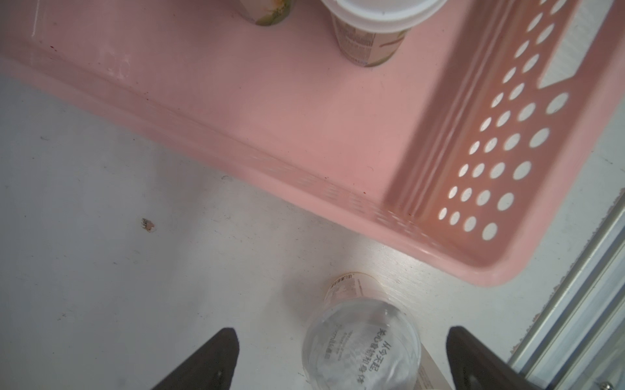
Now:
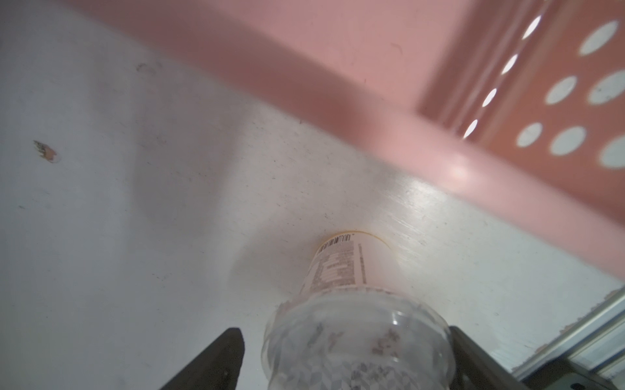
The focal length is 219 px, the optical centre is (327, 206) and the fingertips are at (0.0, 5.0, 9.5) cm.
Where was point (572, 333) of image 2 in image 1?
[520, 353]
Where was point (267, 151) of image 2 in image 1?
[293, 223]
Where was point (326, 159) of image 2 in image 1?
[331, 227]
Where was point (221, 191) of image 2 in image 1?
[261, 248]
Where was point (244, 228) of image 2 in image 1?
[274, 274]
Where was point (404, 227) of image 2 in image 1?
[383, 270]
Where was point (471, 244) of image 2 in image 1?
[430, 282]
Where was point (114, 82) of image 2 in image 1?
[205, 185]
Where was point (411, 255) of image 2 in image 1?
[391, 291]
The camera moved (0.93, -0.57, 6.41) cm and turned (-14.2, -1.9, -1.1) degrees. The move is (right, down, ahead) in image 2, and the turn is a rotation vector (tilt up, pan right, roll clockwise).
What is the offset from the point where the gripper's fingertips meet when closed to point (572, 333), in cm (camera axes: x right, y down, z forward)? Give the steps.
Same point in image 1: (520, 353)
Lens distortion: small
Without the rotation = (520, 353) rotated by (14.2, 1.9, 1.1) degrees = (506, 290)
Parallax in x = 506 - 572 = -66 px
Pixels from centre = 506 - 327 = 179 px
Depth = (focal length × move right - pixels from centre × move ahead) / parallax = (219 × 0.93 - 179 × 6.41) / (-66) = (203.67 - 1147.39) / (-66) = -943.72 / (-66) = 14.3 cm
Right of the camera ≈ 16.1 cm
Down from the camera ≈ 7.8 cm
From the fingertips = (right, down, depth) - fingertips = (16.1, 7.8, 14.3) - (0.0, 5.0, 9.5) = (16.1, 2.8, 4.8) cm
Between the fingers? no
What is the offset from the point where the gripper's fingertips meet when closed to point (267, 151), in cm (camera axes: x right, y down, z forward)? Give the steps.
Same point in image 1: (293, 223)
Lens distortion: small
Without the rotation = (293, 223) rotated by (14.2, 1.9, 1.1) degrees = (300, 168)
Parallax in x = 300 - 267 = 33 px
Pixels from centre = 300 - 327 = -27 px
Depth = (focal length × move right - pixels from centre × move ahead) / parallax = (219 × 0.93 - (-27) × 6.41) / 33 = (203.67 - (-173.07)) / 33 = 376.74 / 33 = 11.4 cm
Right of the camera ≈ -3.2 cm
Down from the camera ≈ -2.7 cm
From the fingertips = (right, down, depth) - fingertips = (-3.2, -2.7, 11.4) - (0.0, 5.0, 9.5) = (-3.2, -7.7, 1.9) cm
Between the fingers? no
